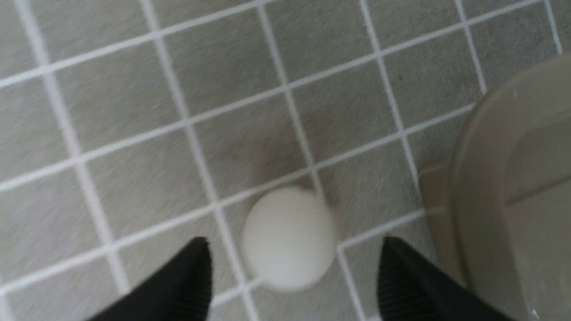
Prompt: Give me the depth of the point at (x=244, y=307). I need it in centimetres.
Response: 18.8 centimetres

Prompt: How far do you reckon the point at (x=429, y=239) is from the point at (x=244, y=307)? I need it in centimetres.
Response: 9.8 centimetres

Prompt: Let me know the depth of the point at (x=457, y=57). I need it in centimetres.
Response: 20.9 centimetres

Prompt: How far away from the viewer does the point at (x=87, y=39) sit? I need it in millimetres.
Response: 178 millimetres

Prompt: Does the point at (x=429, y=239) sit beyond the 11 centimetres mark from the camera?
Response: Yes

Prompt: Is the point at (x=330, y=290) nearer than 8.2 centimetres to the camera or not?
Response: No

